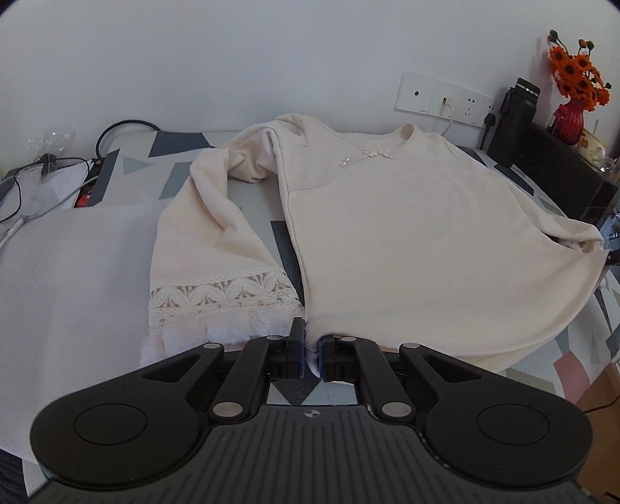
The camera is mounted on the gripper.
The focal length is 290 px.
Operator: Of pixel (381, 431) and the pale grey cloth at (74, 272), which one is farther from the camera?
Robot: the pale grey cloth at (74, 272)
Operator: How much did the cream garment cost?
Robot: The photo doesn't show what it cost, so I can't tell.
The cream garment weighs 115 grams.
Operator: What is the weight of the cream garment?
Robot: 115 grams
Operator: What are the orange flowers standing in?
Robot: The orange flowers are in a red vase.
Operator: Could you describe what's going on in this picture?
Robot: A cream long-sleeved garment is spread out on a surface covered with a geometric pattern, against a plain pale wall. A black two-fingered gripper reaches in from the bottom of the view. Cables, wall sockets and a few small items sit around the edges.
